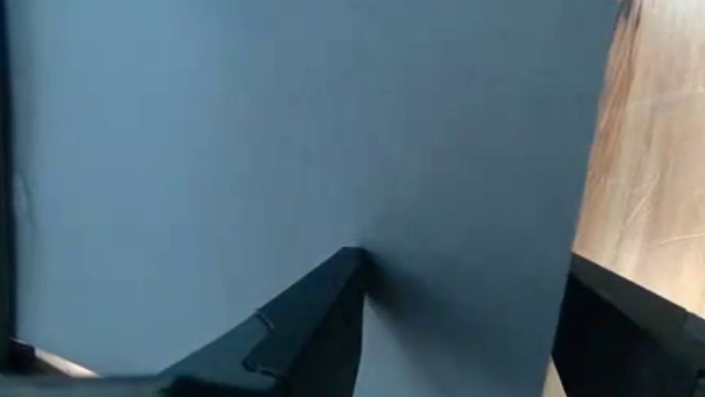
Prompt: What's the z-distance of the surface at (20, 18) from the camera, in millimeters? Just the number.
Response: 251

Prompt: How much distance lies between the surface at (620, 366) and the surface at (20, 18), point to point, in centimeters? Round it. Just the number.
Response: 28

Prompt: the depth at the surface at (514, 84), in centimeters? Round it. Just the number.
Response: 9

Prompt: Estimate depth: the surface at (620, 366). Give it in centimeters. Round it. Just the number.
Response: 7

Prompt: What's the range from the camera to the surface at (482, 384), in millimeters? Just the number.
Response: 105

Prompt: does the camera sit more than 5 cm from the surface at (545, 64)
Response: Yes.

